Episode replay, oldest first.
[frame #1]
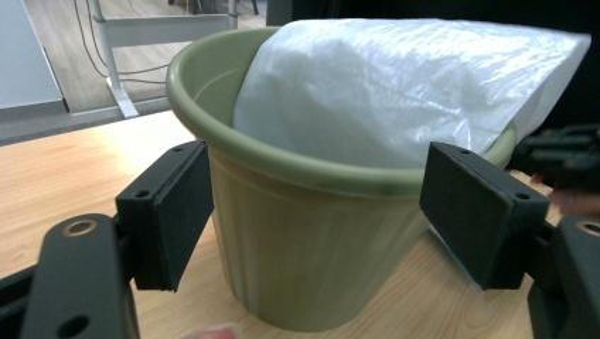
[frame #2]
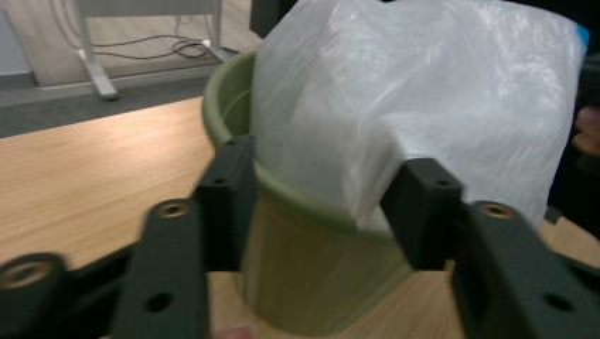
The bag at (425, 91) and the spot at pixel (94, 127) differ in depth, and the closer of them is the bag at (425, 91).
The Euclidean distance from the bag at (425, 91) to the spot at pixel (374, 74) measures 24mm.
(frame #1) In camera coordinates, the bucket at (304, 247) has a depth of 175mm.
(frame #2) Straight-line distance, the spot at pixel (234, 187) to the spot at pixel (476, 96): 119mm.
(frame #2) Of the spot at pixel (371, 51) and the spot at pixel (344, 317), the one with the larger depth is the spot at pixel (344, 317).
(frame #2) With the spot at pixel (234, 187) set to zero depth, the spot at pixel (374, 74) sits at 61mm.
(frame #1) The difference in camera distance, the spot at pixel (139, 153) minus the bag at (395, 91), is 228mm.
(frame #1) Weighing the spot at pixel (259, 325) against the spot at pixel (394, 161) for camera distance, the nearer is the spot at pixel (394, 161).
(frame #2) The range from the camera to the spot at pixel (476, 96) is 139mm.
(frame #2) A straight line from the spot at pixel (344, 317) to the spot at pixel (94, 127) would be 415mm long.
